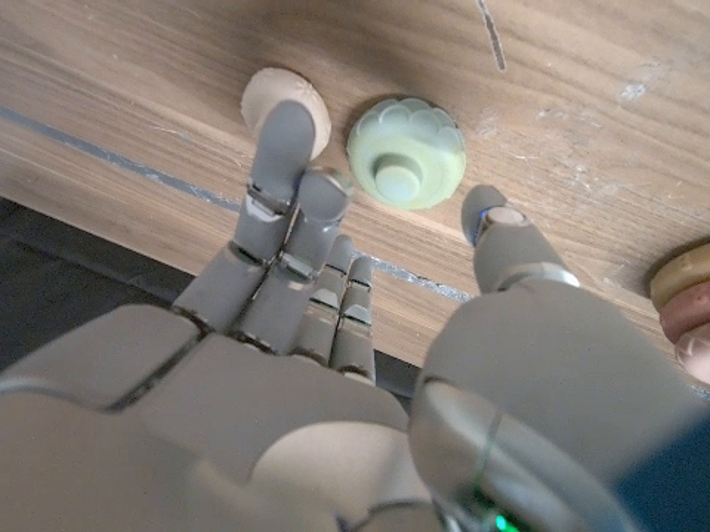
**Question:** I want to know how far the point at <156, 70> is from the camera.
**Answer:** About 196 mm.

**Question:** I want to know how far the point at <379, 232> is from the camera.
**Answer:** About 264 mm.

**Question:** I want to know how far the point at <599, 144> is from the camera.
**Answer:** About 158 mm.

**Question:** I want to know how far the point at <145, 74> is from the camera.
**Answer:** About 201 mm.

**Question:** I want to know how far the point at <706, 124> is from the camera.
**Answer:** About 139 mm.

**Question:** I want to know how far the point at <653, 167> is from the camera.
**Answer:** About 159 mm.

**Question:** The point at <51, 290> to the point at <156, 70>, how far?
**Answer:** About 449 mm.

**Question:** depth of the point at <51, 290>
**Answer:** About 463 mm.

